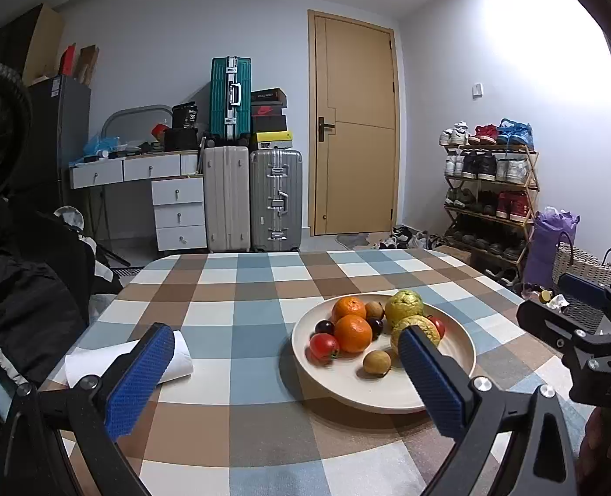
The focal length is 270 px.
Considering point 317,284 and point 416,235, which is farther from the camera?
point 416,235

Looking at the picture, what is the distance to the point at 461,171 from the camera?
1573mm

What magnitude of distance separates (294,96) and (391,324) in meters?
2.40

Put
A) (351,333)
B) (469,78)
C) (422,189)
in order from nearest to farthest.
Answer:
1. (351,333)
2. (469,78)
3. (422,189)

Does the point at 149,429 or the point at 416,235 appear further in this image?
the point at 416,235

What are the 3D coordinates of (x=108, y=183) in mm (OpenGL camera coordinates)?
(-1322, 442, -1427)

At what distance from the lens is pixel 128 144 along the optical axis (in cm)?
172.1

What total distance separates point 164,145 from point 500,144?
7.353ft

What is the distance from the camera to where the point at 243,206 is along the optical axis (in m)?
1.79

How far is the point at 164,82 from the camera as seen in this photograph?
177.4cm

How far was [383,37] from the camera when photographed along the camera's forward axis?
2.23m

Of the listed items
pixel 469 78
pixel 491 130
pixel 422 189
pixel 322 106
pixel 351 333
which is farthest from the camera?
pixel 422 189

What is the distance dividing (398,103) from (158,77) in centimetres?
242.5

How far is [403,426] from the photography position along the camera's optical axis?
0.17 meters

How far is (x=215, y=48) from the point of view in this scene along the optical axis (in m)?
1.82

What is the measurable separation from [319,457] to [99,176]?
1.98 m

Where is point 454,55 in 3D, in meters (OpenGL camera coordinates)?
(1.380, 1.706, -1.669)

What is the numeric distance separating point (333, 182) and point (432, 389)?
2.60 m

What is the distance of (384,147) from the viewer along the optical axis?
2.63 meters

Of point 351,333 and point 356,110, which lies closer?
point 351,333

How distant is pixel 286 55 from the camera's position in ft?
6.66

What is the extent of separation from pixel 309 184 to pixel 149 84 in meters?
1.78

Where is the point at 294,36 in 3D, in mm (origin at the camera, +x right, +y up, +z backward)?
(-63, 2020, -1985)
